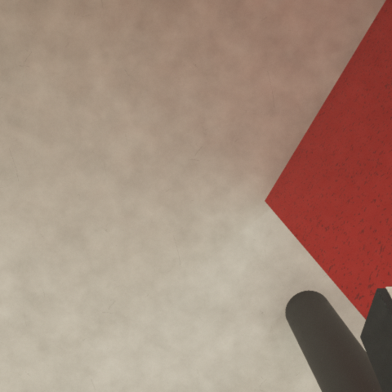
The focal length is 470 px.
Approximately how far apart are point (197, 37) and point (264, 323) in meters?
0.564

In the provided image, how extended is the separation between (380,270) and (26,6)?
72.4 centimetres

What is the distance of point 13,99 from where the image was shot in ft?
2.784

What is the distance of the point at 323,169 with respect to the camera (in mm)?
696

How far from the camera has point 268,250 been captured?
0.921 meters

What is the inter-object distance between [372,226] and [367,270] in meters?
0.054

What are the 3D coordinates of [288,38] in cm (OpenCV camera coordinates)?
(16.4, -27.9, 84.5)

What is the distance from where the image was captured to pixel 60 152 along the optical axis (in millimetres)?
870

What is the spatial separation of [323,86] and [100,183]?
0.447 m

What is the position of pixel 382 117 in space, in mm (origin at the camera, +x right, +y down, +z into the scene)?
(232, -97, 598)

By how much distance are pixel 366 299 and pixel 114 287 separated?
0.595 meters

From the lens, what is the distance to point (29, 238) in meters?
0.900

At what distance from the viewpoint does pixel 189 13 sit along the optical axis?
83.1 cm

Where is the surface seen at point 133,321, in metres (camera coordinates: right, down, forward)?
(-0.126, 0.252, 0.941)

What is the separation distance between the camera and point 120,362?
37.73 inches

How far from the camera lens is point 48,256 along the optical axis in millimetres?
909

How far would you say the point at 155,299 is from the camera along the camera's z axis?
934 millimetres
